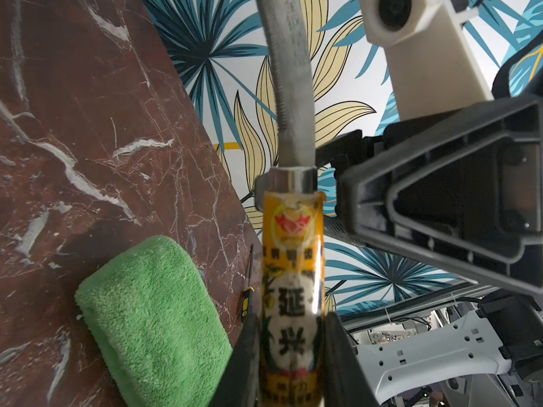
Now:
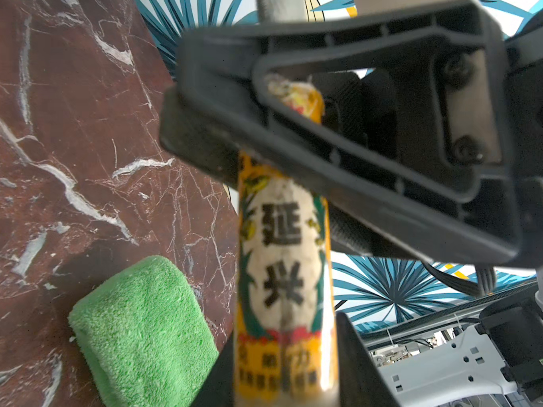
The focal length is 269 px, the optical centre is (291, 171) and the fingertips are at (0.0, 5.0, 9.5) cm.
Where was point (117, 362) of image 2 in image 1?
[126, 339]
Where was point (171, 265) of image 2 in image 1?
[176, 245]
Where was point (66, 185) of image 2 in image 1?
[66, 164]
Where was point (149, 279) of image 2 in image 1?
[154, 258]
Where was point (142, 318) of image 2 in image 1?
[149, 296]
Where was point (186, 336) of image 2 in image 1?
[193, 314]
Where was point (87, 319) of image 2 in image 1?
[94, 298]
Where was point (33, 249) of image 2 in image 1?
[35, 228]
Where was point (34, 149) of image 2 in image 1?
[31, 126]
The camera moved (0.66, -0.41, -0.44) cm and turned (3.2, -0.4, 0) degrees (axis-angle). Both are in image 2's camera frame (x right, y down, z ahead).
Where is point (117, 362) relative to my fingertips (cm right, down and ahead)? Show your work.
Match in image 1: (126, 339)
Lens distortion: small
Without the rotation = (126, 339) rotated by (-3.2, 0.4, 0) degrees = (122, 360)
Parallax in x = 122 - 117 = 5 px, too small to triangulate
Depth ≈ 18.3 cm
Right of the camera ≈ -11.9 cm
Down from the camera ≈ 12.3 cm
Offset = (right, down, depth) - fingertips = (-11.9, 12.3, 18.3) - (0.0, 5.0, 9.5) = (-11.9, 7.3, 8.8) cm
Between the fingers? no
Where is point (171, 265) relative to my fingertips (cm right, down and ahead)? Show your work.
Match in image 1: (176, 245)
Lens distortion: small
Without the rotation = (176, 245) rotated by (-3.2, 0.4, 0) degrees = (176, 261)
Parallax in x = 176 - 171 = 5 px, too small to triangulate
Depth ≈ 24.4 cm
Right of the camera ≈ -10.9 cm
Down from the camera ≈ 8.0 cm
Offset = (right, down, depth) - fingertips = (-10.9, 8.0, 24.4) - (0.0, 5.0, 9.5) = (-10.9, 3.0, 14.9) cm
Between the fingers? no
